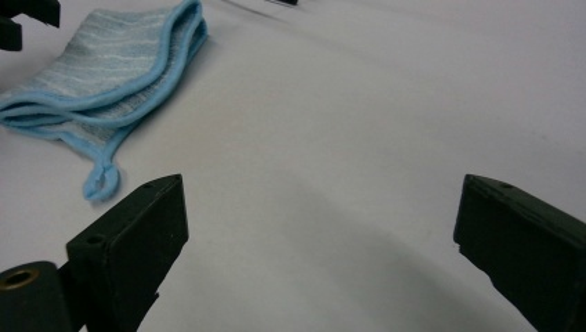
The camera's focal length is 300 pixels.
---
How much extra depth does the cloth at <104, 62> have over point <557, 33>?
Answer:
2.5 inches.
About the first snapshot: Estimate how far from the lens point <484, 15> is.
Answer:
8.5 inches.
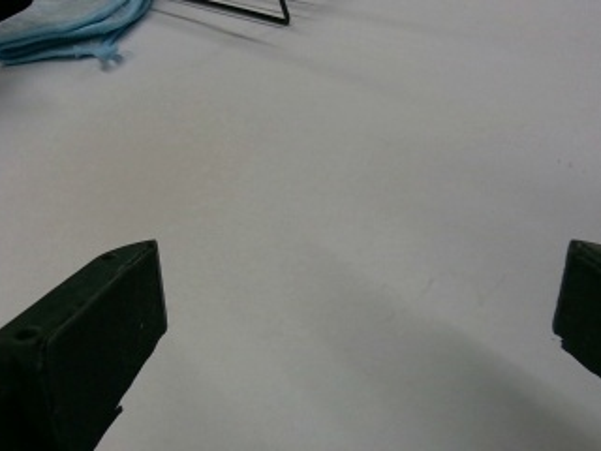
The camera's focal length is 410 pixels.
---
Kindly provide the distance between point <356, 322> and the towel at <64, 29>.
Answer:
15.2 inches.
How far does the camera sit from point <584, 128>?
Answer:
6.8 inches.
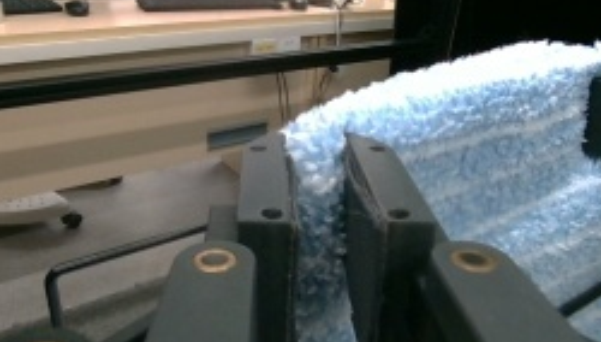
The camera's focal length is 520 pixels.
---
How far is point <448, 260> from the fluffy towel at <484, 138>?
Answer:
2.7 inches.
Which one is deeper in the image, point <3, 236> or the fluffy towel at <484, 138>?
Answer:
Point <3, 236>.
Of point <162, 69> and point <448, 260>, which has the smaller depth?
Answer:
Point <448, 260>.
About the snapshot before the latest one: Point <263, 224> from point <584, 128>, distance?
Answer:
5.9 inches.
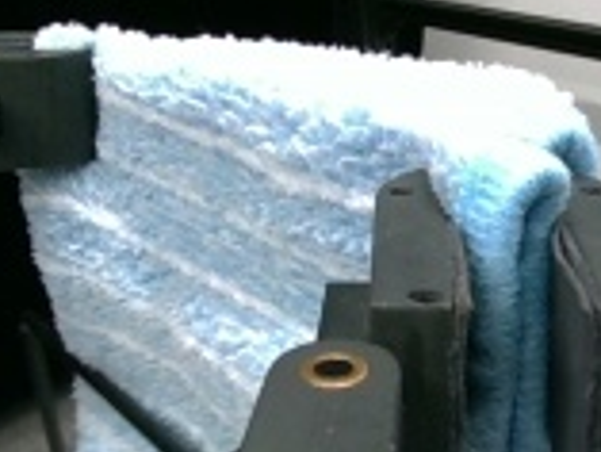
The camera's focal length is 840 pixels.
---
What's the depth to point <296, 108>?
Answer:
4.9 inches.
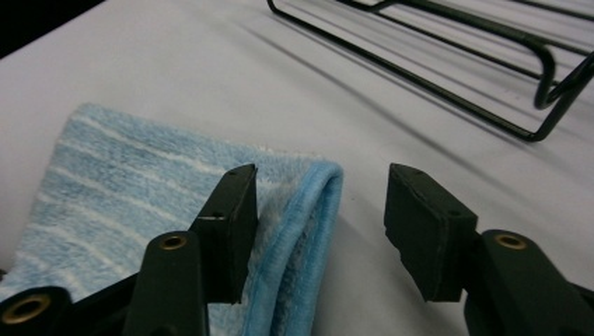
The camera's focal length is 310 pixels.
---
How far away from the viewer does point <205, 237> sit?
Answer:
2.7 inches.
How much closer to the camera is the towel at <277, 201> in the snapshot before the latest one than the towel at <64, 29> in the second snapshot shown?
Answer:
9.2 inches.
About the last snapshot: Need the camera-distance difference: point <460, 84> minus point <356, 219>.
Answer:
1.0 inches.
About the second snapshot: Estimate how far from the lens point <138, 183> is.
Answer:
9.3 inches.
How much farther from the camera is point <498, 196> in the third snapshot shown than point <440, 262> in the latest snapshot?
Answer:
3.0 inches.
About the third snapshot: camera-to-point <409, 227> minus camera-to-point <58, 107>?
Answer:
-45.5 inches.
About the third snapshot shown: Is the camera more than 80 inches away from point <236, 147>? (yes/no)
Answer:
No.
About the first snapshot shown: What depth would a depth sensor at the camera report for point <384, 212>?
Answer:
5.7 inches.
